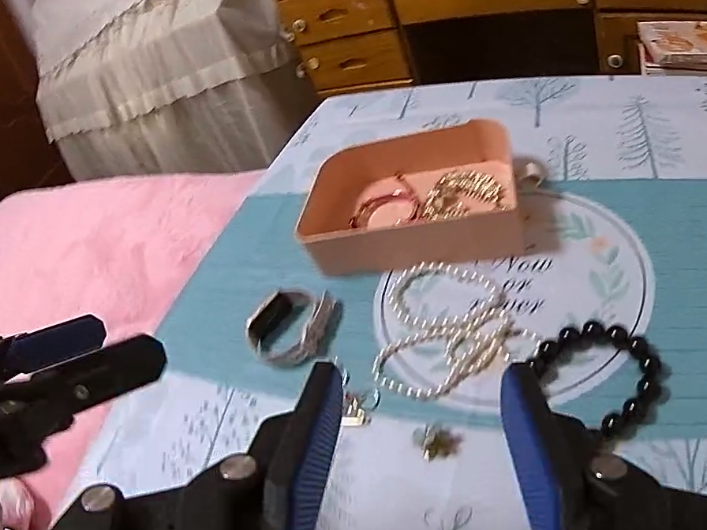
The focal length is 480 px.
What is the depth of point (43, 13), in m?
1.568
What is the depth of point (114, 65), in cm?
140.3
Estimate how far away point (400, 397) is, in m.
0.300
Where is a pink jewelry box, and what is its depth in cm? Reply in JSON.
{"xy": [360, 173], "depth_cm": 46.6}
